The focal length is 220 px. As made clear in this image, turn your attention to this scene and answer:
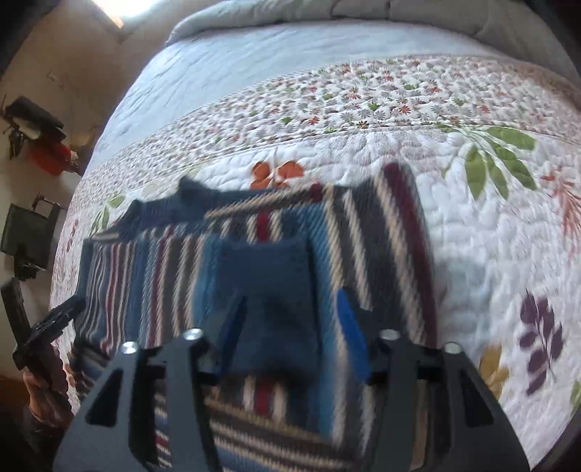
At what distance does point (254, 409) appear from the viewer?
0.13 m

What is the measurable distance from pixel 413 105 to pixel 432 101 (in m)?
0.03

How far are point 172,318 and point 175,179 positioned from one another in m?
0.18

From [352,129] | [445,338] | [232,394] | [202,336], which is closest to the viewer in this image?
[202,336]

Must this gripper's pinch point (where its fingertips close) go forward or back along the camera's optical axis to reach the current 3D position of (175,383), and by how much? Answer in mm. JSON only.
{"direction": "back", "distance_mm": 79}

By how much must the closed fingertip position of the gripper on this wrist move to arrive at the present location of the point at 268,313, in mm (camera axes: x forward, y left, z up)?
(14, 17, -13)

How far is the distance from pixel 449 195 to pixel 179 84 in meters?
0.67

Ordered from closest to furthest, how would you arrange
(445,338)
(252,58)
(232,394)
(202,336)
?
(202,336) < (445,338) < (232,394) < (252,58)

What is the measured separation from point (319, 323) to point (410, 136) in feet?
0.57

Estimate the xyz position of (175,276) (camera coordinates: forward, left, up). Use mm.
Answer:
(184, 108, -35)

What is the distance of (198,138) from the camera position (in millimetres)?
284

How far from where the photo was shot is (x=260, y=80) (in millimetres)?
292

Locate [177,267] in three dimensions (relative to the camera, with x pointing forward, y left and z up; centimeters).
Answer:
(18.6, 10.7, -2.6)

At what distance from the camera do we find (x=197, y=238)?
7.36 inches

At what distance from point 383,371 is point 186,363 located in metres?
0.07

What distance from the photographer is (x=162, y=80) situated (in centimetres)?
53.0

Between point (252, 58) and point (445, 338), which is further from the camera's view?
point (252, 58)

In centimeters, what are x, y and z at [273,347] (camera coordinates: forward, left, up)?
(13.6, 1.3, -7.2)

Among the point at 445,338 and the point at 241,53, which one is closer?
the point at 445,338

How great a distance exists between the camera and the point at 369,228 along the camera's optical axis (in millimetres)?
141

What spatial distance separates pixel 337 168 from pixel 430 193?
8.1 centimetres

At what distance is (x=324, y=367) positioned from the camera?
124 mm

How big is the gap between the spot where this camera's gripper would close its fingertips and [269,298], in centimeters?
2.4

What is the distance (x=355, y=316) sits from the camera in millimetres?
92

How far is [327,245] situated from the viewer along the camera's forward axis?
148mm

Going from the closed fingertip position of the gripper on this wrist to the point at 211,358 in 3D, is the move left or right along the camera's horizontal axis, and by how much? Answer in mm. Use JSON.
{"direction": "left", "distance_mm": 31}

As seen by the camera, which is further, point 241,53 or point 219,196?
point 241,53
